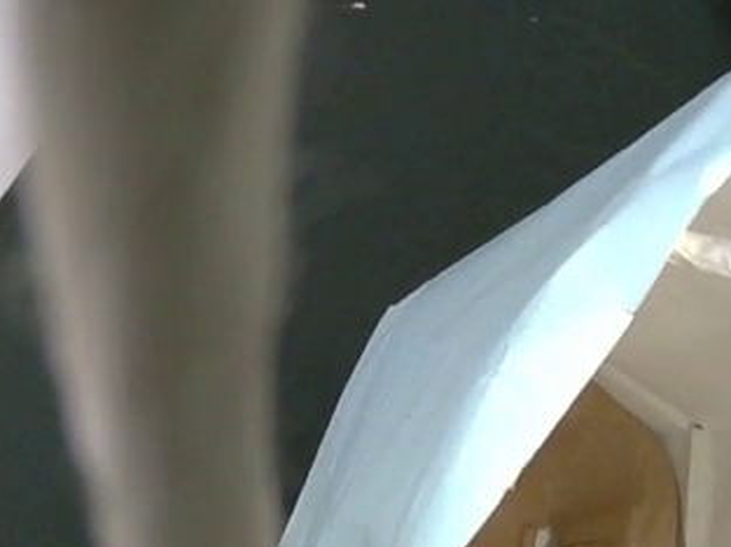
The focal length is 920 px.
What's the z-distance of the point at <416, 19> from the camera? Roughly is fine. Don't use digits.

fifty-five centimetres

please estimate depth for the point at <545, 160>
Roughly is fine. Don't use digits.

forty-seven centimetres

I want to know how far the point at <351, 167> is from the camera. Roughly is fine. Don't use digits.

fifty-one centimetres

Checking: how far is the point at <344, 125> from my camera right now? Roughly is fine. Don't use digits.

fifty-two centimetres

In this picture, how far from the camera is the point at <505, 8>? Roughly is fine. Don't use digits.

fifty-three centimetres

